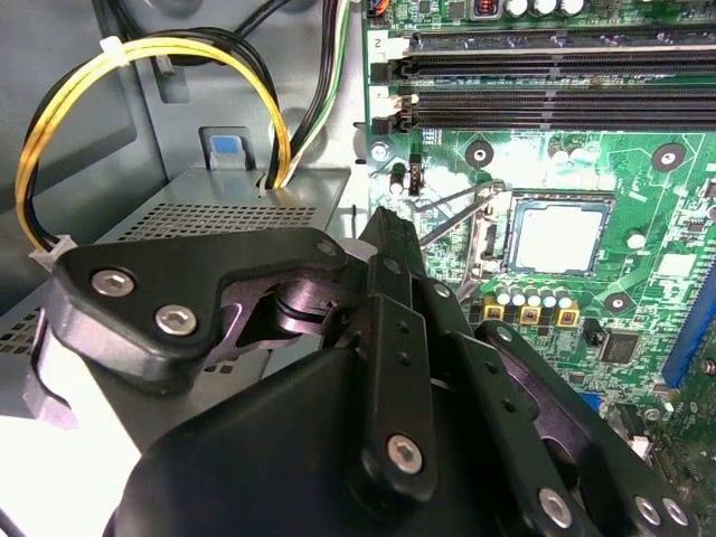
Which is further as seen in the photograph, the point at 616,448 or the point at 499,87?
the point at 499,87

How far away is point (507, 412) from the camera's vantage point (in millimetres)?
82

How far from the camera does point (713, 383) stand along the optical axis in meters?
0.20

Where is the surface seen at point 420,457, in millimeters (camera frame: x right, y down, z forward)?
(9, 28, 64)

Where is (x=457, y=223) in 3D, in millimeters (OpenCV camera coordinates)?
(47, -20, 210)

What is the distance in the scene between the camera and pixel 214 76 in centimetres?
20.0

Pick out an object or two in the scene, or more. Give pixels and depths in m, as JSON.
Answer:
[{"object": "socket", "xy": [553, 235], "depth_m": 0.200}]

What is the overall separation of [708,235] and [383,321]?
184 mm

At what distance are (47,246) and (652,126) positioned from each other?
0.23 meters

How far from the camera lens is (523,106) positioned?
6.80 inches

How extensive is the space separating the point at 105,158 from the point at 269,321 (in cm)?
13.3

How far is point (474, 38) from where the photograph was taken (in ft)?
0.50

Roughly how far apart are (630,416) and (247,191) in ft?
0.80

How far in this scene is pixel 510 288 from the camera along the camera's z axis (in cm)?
22.5

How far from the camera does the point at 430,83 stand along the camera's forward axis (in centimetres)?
17.7

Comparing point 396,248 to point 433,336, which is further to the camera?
point 396,248

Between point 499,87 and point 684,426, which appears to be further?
point 684,426

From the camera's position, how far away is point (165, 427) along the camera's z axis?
0.211 feet
